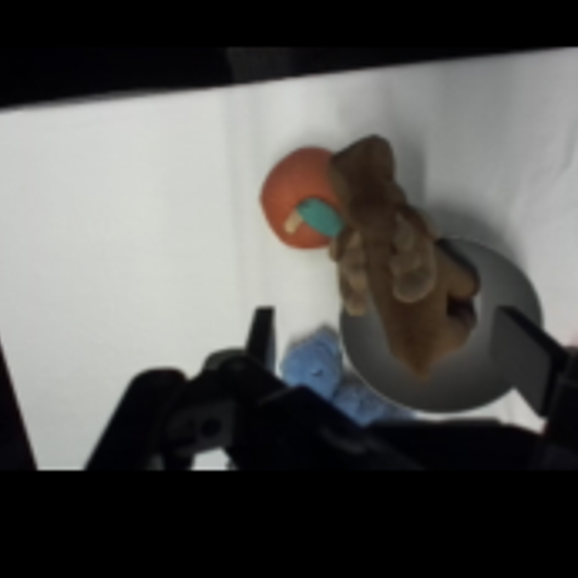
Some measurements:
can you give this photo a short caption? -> plush toys and a bowl under a robot gripper
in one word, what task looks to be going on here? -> sorting
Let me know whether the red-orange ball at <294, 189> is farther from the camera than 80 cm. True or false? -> False
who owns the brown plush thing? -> i can't tell who owns it just from a photo.
